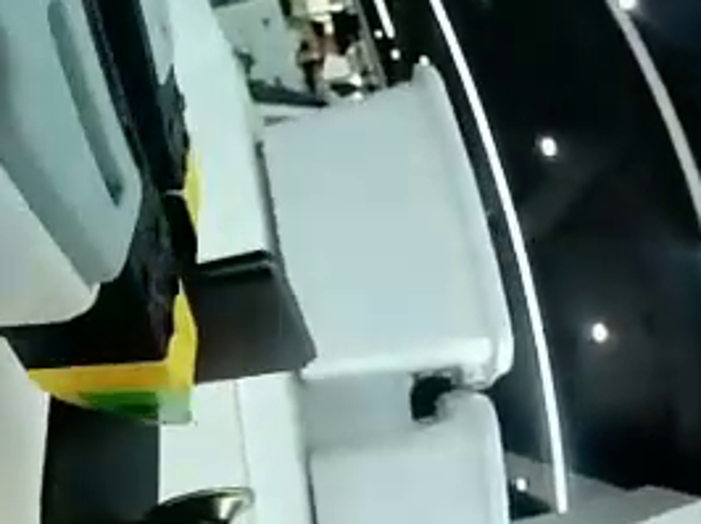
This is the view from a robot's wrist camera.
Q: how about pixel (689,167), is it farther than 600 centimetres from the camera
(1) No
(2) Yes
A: (1) No
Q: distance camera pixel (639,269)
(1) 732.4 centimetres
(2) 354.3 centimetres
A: (2) 354.3 centimetres
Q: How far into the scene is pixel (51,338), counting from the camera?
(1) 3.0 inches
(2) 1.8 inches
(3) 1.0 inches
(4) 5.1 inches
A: (1) 3.0 inches
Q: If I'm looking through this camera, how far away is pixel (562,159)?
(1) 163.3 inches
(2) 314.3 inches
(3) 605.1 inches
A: (1) 163.3 inches
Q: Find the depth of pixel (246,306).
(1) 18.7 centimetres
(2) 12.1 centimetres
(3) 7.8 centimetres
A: (2) 12.1 centimetres
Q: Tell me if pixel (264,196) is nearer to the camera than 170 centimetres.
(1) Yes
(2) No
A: (1) Yes
